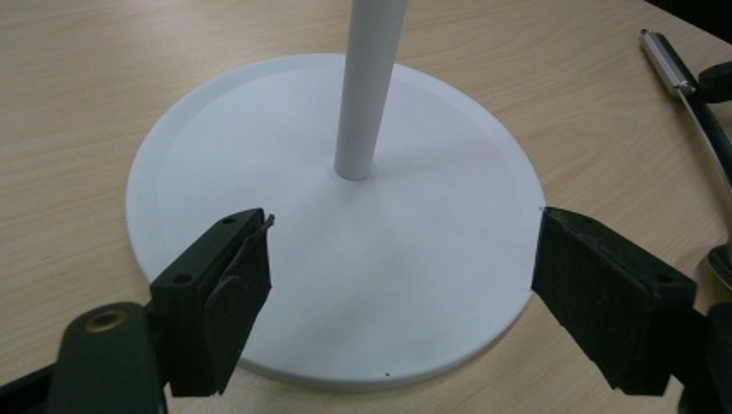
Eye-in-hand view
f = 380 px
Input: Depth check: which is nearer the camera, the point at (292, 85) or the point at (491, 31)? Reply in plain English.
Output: Looks like the point at (292, 85).
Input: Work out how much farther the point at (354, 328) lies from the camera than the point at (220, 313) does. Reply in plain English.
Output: Approximately 75 mm.
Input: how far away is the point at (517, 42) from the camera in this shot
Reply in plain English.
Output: Maybe 336 mm.
